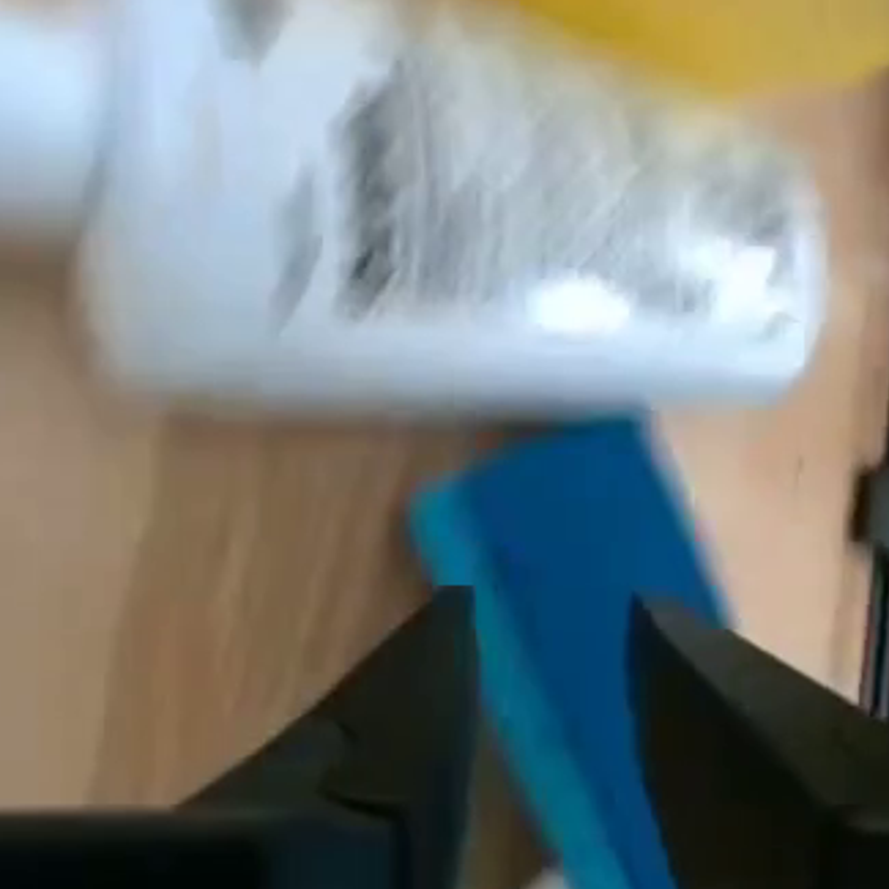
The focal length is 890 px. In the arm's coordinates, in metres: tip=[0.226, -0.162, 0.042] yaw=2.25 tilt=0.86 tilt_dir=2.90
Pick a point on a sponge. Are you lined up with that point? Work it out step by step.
Sponge: pixel (556, 655)
Spot straight below the gripper: (313, 617)
Offset right in the picture ≈ 0.032 m
Offset up in the picture ≈ -0.007 m
Picture right, in the arm's axes = (cos(yaw), sin(yaw)) = (cos(2.25), sin(2.25)) = (-0.628, 0.778)
Picture up, in the arm's axes = (-sin(yaw), cos(yaw)) = (-0.778, -0.628)
Move = offset right × picture right + offset up × picture up = 0.032 × (-0.628, 0.778) + (-0.007) × (-0.778, -0.628) = (-0.015, 0.029) m
New position = tip + move = (0.226, -0.162) + (-0.015, 0.029) = (0.211, -0.133) m
Distance to move = √((-0.015)² + 0.029²) = 0.033 m
Lined up (within 0.02 m)? 0.033 ≥ 0.02, so no
